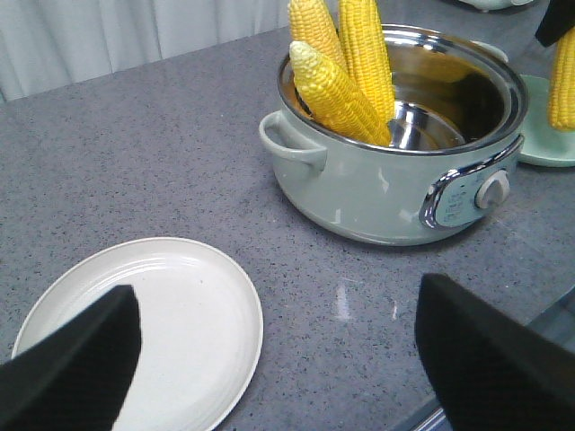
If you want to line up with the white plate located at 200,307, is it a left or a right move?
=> left
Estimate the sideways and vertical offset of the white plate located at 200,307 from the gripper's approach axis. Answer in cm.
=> 6.7 cm to the left / 16.9 cm down
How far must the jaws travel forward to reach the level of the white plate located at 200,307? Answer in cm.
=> approximately 23.4 cm
